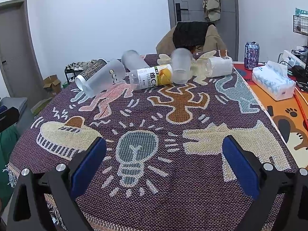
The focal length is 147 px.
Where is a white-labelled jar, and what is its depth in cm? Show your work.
Location: (218, 67)
Opposite edges: (216, 56), (218, 76)
Apparent size = sqrt((218 - 216)**2 + (76 - 56)**2) = 20 px
Actual size ~ 6.5 cm
Depth = focal length * actual size / apparent size = 147 * 6.5 / 20 = 47.8 cm
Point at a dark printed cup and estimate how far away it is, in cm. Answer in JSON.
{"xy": [89, 74], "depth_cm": 48.7}
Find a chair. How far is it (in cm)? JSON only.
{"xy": [192, 36], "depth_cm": 102.1}
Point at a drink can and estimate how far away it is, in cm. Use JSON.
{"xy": [251, 55], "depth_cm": 49.6}
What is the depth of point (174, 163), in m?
0.216
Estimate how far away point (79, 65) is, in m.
1.858
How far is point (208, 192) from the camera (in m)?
0.165
